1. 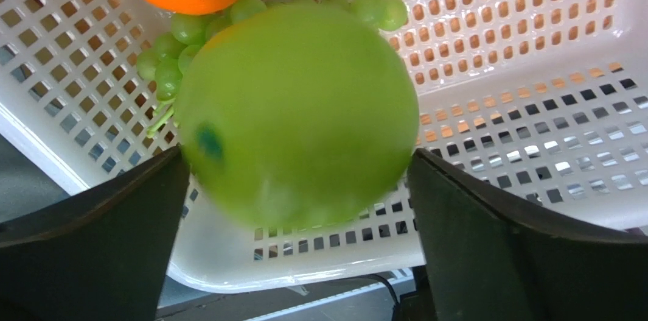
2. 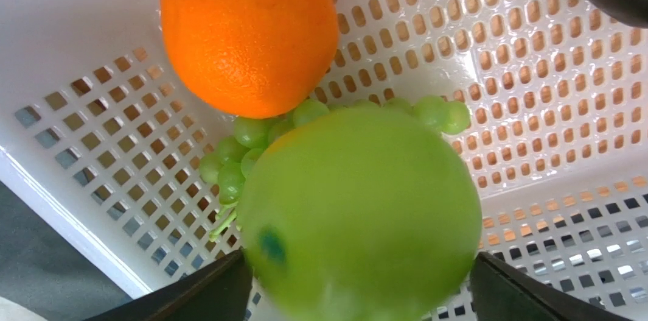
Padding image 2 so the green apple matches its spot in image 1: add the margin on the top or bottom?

bottom

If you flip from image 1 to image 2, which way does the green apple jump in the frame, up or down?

down

